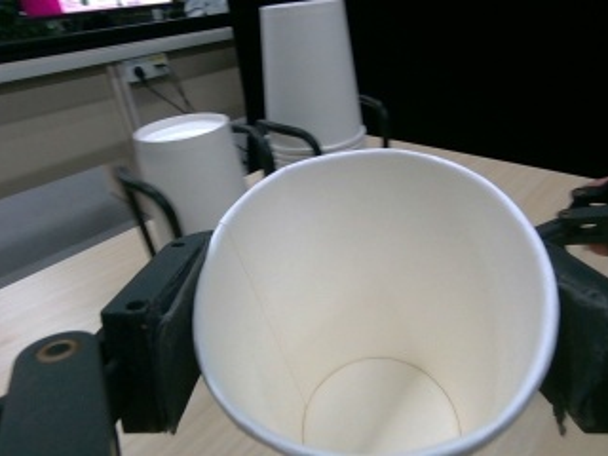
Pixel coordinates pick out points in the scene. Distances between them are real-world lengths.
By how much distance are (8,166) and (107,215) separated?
528mm

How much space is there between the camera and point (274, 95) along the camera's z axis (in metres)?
0.280

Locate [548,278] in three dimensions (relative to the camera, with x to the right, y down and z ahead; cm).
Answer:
(4.1, 0.8, 6.7)

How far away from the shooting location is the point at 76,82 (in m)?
1.361

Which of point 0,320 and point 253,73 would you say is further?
point 253,73

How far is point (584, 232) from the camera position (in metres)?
0.216

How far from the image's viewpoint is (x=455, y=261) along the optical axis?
0.092m

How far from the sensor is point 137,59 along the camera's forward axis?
1.561 meters

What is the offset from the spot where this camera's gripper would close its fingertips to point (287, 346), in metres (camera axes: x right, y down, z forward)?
(-0.019, 0.025, 0.000)

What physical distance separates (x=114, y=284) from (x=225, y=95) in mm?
1597

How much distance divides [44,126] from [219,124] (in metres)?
1.368

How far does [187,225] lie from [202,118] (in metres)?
0.068

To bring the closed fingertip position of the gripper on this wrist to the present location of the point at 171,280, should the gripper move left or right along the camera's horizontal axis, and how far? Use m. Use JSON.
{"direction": "left", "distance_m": 0.038}

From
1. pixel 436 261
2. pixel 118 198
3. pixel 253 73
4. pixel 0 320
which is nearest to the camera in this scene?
pixel 436 261

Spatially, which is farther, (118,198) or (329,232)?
(118,198)

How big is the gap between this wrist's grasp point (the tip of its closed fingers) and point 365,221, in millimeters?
17

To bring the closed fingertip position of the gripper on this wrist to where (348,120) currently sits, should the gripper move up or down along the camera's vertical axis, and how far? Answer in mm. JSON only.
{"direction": "up", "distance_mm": 81}

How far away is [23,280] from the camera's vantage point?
387 mm

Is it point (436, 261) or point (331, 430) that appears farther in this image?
point (331, 430)

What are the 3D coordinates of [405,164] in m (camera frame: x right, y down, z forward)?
(0.022, -0.014, 0.088)

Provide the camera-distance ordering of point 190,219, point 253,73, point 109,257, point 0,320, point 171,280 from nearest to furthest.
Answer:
point 171,280, point 190,219, point 0,320, point 109,257, point 253,73

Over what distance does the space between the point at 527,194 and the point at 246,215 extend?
410 mm

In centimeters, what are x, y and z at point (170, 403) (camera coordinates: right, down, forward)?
(-2.3, 3.0, 7.2)

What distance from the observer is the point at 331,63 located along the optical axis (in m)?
0.264

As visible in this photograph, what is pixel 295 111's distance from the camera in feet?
0.898

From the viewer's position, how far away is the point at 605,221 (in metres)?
0.209

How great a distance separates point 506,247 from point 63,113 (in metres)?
1.570
